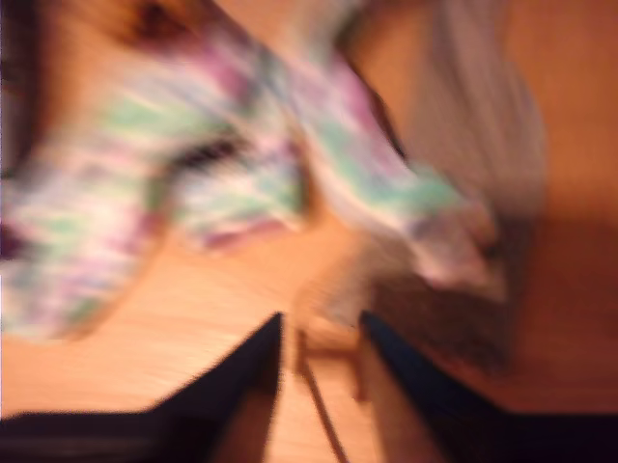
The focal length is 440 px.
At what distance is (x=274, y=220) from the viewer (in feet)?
0.760

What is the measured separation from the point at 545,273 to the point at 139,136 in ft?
0.744

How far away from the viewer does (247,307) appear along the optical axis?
22.4cm

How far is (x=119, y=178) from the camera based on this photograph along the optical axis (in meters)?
0.246

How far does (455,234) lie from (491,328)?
4.8 centimetres

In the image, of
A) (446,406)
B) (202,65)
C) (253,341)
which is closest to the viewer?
(446,406)

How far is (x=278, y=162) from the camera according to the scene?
0.733 ft

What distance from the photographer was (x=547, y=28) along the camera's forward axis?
9.56 inches

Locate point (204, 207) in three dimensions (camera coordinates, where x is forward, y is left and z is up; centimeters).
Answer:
(23.1, 5.9, 1.4)

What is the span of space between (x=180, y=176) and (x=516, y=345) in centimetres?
19.2

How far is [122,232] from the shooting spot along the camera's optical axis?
23.7 cm

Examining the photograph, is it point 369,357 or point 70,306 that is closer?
point 369,357

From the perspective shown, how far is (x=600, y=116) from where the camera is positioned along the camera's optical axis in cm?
22.8

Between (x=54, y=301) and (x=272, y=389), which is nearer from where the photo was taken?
(x=272, y=389)

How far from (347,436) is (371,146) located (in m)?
0.143

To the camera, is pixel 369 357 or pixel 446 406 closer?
pixel 446 406

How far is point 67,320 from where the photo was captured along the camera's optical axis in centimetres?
23.0

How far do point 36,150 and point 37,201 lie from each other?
40 millimetres

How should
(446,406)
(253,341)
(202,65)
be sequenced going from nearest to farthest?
(446,406), (253,341), (202,65)

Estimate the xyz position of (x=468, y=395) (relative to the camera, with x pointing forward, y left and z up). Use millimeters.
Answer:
(85, -29, -31)

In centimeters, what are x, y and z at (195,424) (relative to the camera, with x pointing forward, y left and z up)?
(6.5, 1.8, -2.8)

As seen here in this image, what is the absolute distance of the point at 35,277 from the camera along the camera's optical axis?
22.6 cm

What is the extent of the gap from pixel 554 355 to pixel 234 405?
17.9 centimetres
